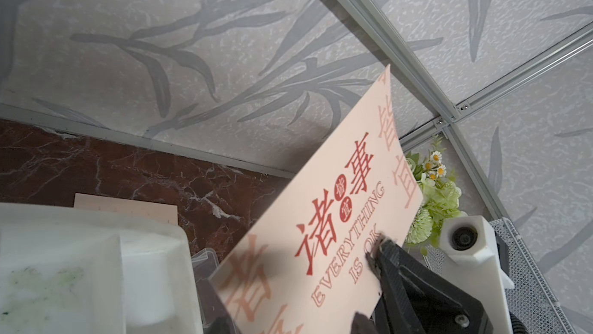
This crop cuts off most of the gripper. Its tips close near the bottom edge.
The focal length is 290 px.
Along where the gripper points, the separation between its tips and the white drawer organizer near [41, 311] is 1.9in.
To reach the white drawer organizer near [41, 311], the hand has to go left.
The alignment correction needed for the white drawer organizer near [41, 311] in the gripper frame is 5.5in left and 2.1in down.
